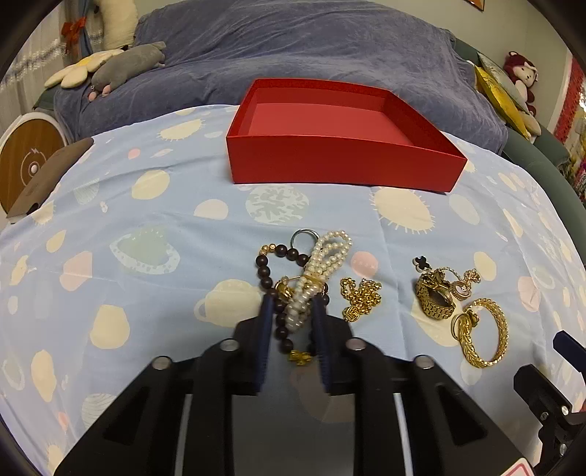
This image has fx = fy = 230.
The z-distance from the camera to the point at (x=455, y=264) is 6 inches.
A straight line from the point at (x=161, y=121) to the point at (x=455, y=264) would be 18 inches long.
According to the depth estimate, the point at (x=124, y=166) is 8 inches from the camera.
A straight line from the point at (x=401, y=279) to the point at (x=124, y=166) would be 13 inches long.
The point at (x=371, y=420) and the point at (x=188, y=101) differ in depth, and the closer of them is the point at (x=371, y=420).
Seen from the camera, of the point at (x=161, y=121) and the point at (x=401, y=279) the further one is the point at (x=161, y=121).
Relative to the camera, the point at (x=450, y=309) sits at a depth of 5 inches.
